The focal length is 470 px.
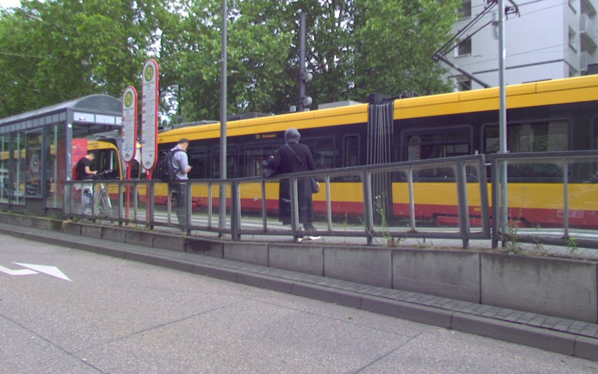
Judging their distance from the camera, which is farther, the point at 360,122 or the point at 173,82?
the point at 173,82

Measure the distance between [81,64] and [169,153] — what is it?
1323 inches

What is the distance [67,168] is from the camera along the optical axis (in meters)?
11.6

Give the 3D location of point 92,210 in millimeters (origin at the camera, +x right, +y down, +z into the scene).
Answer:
(-4577, 507, 10396)

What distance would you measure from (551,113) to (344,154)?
17.3 ft

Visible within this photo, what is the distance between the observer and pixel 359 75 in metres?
31.1

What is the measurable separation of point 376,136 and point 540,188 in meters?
4.24

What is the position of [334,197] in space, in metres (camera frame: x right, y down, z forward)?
(0.46, 0.13, 6.13)

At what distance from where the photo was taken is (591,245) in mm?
4075

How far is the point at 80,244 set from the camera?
956 centimetres

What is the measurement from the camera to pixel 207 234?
26.7 feet

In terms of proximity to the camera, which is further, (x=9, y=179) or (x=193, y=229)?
(x=9, y=179)

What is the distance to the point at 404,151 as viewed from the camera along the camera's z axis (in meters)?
11.8

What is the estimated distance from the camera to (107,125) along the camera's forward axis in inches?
487

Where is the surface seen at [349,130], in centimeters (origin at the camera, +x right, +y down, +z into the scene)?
(141, -154, 1281)

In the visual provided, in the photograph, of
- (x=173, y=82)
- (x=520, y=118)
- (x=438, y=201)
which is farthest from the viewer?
(x=173, y=82)

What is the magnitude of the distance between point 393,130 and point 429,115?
1057 millimetres

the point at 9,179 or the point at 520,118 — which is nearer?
the point at 520,118

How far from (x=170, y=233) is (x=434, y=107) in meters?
6.75

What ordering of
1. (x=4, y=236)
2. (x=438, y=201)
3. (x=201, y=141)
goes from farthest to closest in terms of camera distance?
(x=201, y=141) → (x=4, y=236) → (x=438, y=201)

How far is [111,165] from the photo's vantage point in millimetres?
22234

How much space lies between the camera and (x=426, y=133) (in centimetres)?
1124

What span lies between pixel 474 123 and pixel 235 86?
17.8m
